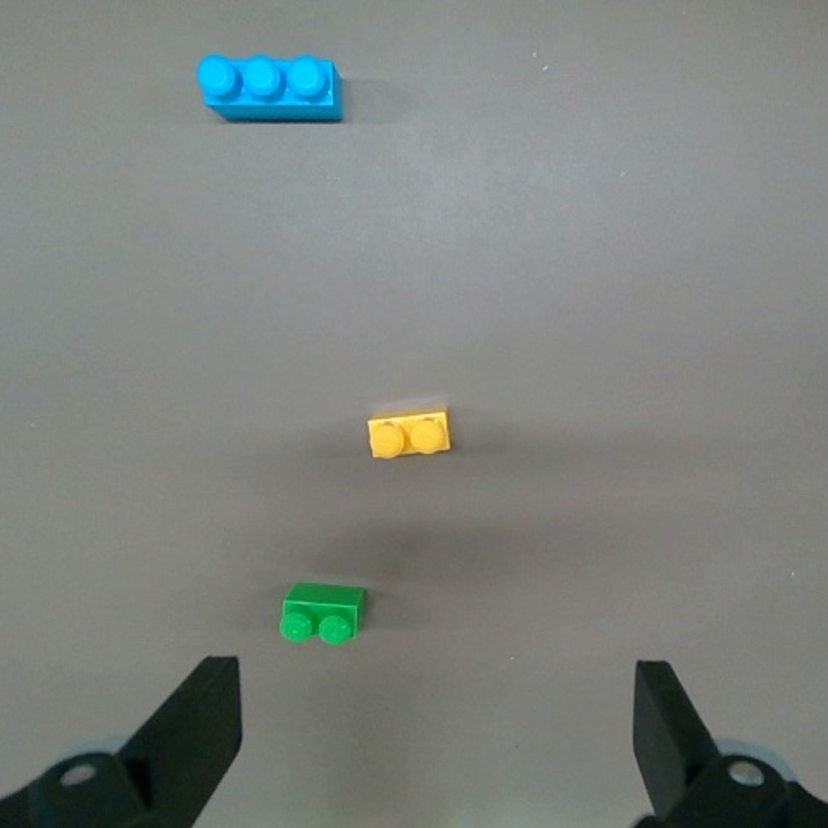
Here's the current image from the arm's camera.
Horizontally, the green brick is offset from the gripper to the left.
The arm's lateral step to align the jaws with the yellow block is 56mm left.
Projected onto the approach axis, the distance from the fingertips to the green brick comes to 384mm.
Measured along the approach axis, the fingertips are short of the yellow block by 367mm.
